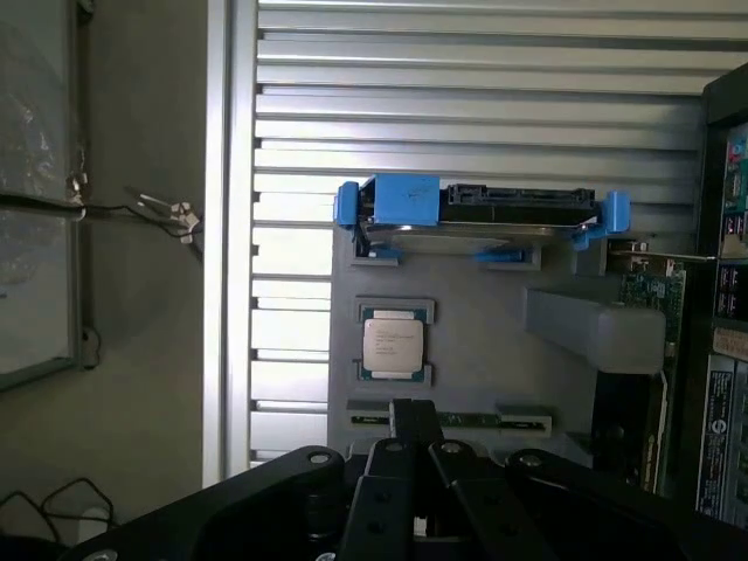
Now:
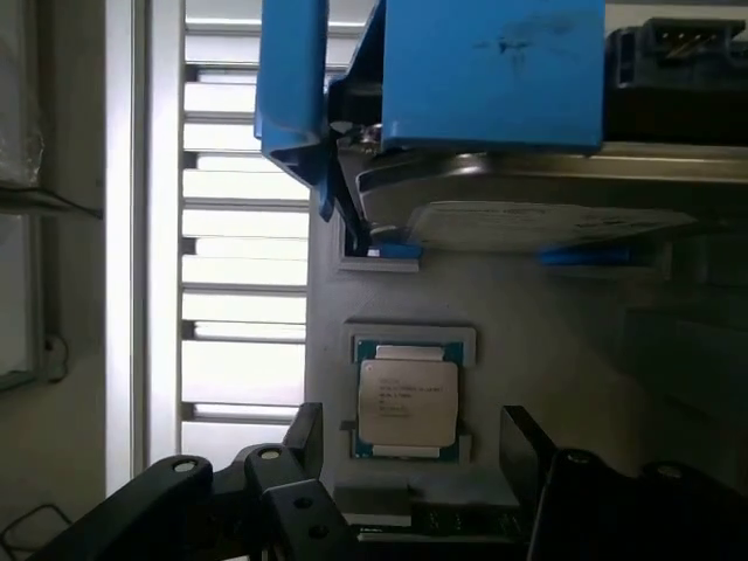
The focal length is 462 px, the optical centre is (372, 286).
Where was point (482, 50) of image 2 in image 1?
[403, 196]
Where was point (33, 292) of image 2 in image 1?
[73, 289]
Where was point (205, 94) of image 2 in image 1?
[268, 155]
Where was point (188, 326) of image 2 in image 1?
[254, 301]
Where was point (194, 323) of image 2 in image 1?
[258, 298]
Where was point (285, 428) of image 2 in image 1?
[318, 365]
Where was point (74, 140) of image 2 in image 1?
[107, 154]
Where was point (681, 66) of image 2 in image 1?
[467, 197]
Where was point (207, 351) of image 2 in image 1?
[267, 316]
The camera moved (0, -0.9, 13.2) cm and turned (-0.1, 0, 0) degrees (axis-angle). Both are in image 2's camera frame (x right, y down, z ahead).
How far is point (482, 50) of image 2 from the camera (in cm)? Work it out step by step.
In image 1: (403, 196)
Lens distortion: small
With the camera's turn undone = (403, 196) rotated by (0.1, 0, 0) degrees = (403, 195)
Parallax in y = 195 - 50 = 145 px
Pixels from centre = 195 - 286 = -91 px
Depth = (focal length × move down - pixels from centre × move ahead) / parallax = (462 × (-0.9) - (-91) × 13.2) / 145 = (-415.8 - (-1201.2)) / 145 = 785.4 / 145 = 5.4 cm
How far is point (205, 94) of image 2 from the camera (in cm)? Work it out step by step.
In image 1: (268, 155)
Lens distortion: small
With the camera's turn undone = (268, 155) rotated by (0.1, 0, 0) degrees = (268, 154)
Parallax in x = 268 - 205 = 63 px
Pixels from centre = 268 - 372 = -104 px
Depth = (focal length × move right - pixels from centre × move ahead) / parallax = (462 × 0 - (-104) × 13.2) / 63 = (0 - (-1372.8)) / 63 = 1372.8 / 63 = 21.8 cm
